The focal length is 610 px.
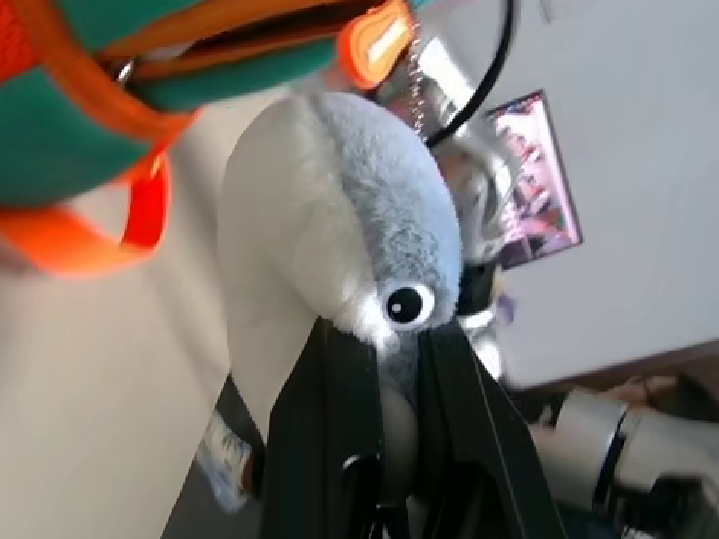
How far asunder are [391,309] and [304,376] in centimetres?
2.0

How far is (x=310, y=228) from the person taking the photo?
0.368 ft

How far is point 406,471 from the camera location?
0.100 meters

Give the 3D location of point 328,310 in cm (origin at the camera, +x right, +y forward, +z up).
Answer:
(-0.6, 10.9, -0.7)

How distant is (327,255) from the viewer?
0.357ft

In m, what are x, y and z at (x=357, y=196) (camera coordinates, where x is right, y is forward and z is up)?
(0.000, 0.112, 0.013)

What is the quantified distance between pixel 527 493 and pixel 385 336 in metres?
0.036

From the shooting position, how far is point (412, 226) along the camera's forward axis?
0.112m

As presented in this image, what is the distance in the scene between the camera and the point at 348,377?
3.86 inches

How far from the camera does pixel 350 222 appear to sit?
110 millimetres

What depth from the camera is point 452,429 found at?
92 millimetres

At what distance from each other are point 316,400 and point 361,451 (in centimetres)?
1.3

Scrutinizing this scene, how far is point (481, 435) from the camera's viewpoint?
9.1 cm

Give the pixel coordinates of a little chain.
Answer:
(417, 87)

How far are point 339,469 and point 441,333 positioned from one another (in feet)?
0.125
